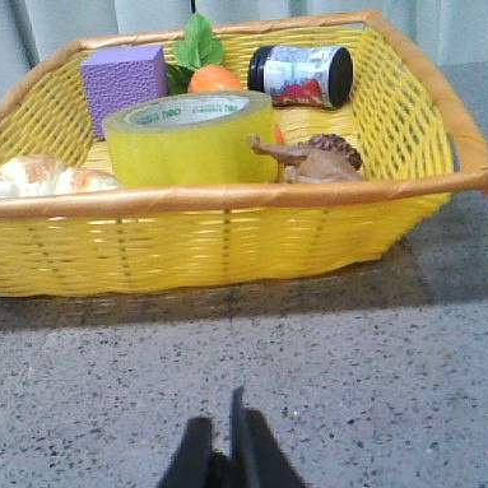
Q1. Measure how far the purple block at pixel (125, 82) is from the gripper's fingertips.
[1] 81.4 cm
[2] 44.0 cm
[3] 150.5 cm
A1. [2] 44.0 cm

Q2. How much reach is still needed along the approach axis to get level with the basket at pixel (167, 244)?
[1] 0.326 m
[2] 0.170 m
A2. [2] 0.170 m

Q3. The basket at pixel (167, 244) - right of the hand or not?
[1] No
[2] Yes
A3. [1] No

